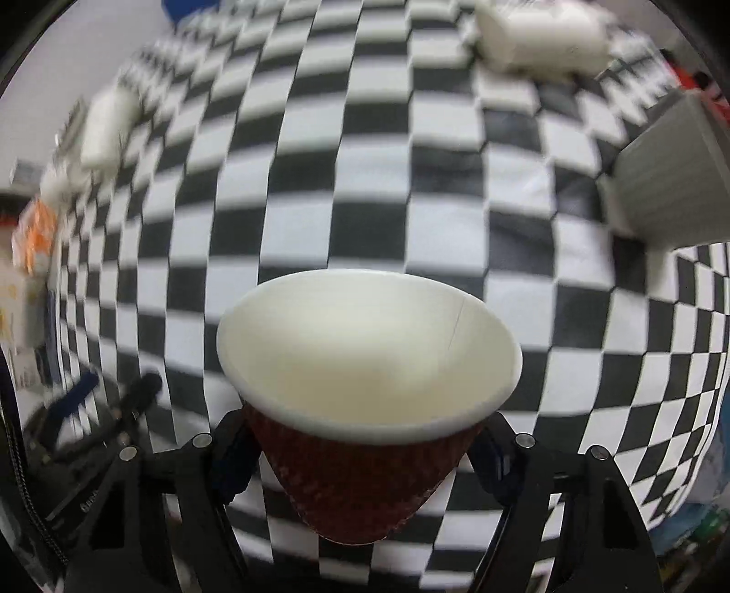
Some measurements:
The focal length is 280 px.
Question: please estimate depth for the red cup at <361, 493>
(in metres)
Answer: 0.064 metres.

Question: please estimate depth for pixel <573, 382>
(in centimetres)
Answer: 14.4 centimetres.

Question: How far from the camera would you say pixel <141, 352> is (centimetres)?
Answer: 19.8 centimetres.

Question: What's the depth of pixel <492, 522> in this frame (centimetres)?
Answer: 15.2 centimetres.

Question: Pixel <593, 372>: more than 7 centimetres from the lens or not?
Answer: Yes.

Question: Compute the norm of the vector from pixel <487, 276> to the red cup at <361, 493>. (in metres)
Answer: 0.134 metres.

